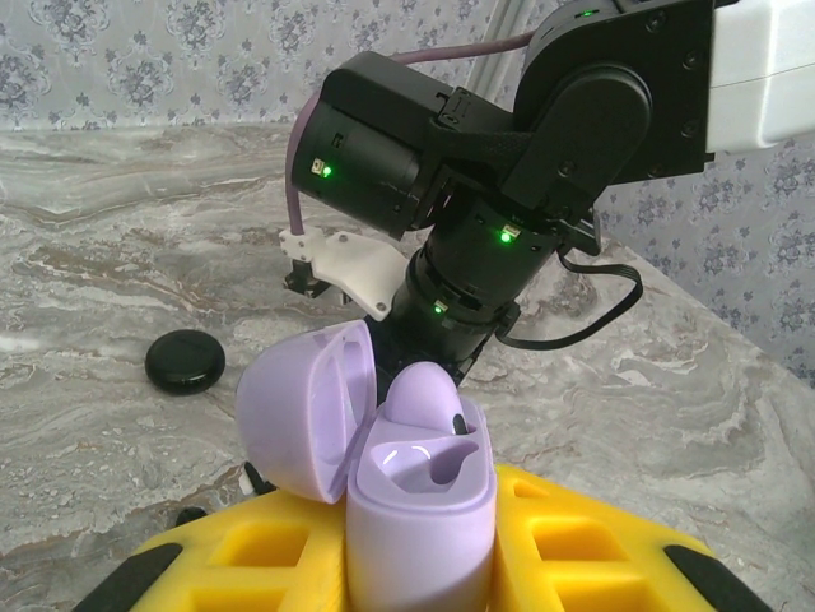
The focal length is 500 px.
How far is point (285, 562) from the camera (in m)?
0.069
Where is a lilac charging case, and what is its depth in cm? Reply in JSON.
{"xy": [420, 481], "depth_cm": 7.4}
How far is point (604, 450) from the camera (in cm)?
40.6
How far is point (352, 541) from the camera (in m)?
0.063
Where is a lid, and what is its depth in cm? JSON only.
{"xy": [307, 394], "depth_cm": 6.1}
